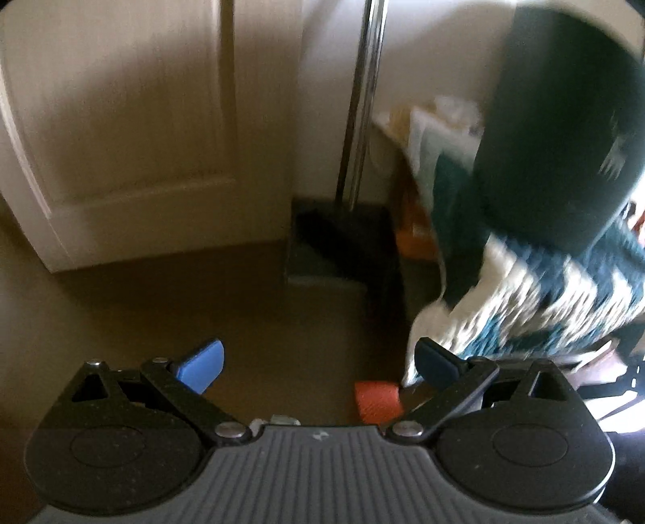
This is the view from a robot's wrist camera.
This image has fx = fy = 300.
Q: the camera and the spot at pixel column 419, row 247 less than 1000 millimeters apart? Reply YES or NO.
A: YES
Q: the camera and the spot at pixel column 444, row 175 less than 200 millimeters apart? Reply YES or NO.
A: NO
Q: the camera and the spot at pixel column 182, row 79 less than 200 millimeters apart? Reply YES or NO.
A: NO
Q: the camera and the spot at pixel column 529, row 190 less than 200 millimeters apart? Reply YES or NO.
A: NO
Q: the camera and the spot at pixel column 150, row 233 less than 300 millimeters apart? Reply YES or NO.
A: NO
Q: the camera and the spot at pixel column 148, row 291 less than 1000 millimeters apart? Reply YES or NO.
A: YES
